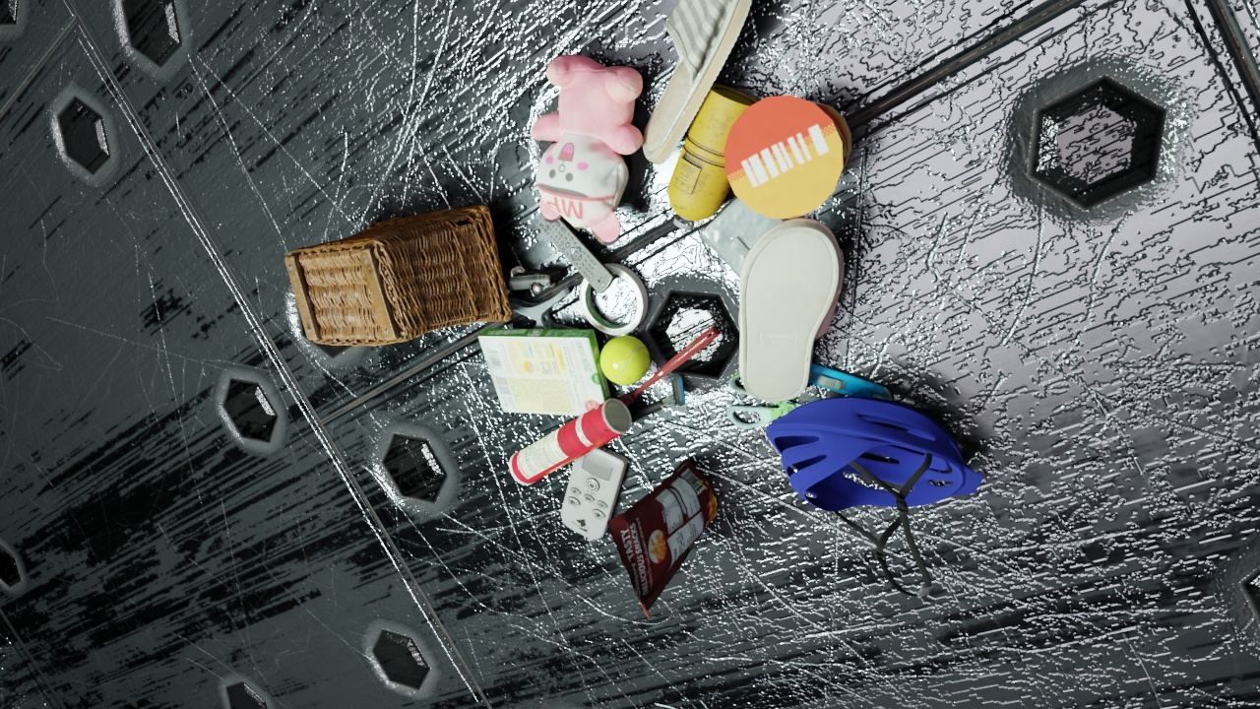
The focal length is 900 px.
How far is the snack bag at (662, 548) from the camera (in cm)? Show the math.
Edge pixels: (626, 571), (717, 499)
Real size parallel to the image plane ≈ 14.9 cm
Size in the image = √((717 − 626)² + (571 − 499)²) = 116 px
Distance = focal length × real size / size in the image = 900 × 14.9 / 116 = 115.6 cm
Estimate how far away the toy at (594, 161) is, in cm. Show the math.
Edge pixels: (613, 65), (572, 227)
Real size parallel to the image plane ≈ 20.3 cm
Size in the image = √((613 − 572)² + (227 − 65)²) = 167 px
Distance = focal length × real size / size in the image = 900 × 20.3 / 167 = 109.4 cm
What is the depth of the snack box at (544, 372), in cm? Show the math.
Edge pixels: (488, 372), (601, 372)
Real size parallel to the image plane ≈ 15.6 cm
Size in the image = 601 − 488 = 113 px
Distance = focal length × real size / size in the image = 900 × 15.6 / 113 = 124.2 cm
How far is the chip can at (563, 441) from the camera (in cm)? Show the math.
Edge pixels: (511, 473), (629, 410)
Real size parallel to the image plane ≈ 18.7 cm
Size in the image = √((629 − 511)² + (473 − 410)²) = 134 px
Distance = focal length × real size / size in the image = 900 × 18.7 / 134 = 125.6 cm
